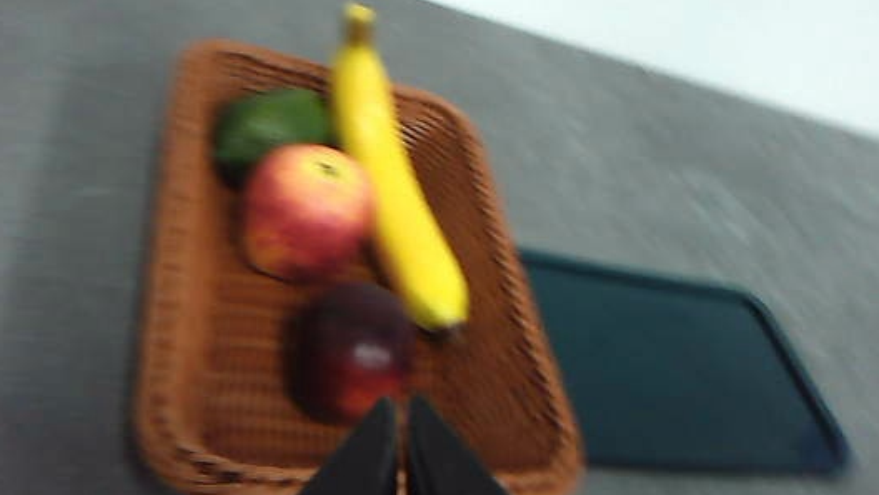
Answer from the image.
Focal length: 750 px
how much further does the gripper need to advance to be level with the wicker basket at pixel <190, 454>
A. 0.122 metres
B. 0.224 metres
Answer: A
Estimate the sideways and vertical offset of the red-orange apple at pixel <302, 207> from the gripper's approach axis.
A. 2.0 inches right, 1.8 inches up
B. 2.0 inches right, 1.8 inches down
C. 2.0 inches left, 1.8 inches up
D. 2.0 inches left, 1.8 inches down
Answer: D
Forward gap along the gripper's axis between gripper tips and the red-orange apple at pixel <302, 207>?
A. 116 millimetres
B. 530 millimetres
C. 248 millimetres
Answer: C
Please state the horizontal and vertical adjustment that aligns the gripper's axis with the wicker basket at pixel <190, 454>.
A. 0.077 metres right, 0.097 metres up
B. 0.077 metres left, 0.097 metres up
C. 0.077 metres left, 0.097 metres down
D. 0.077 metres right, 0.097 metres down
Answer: C
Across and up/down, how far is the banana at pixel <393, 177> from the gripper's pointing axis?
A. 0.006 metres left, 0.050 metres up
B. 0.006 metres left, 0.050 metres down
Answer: B
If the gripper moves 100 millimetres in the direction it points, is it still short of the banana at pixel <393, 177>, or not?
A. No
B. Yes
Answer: B
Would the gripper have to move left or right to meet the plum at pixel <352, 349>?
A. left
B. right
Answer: A
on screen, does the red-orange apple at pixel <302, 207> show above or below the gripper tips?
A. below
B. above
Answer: B
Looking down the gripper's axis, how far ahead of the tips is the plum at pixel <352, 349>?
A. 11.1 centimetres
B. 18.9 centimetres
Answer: B
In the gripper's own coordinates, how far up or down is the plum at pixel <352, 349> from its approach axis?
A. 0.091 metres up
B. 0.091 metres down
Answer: B
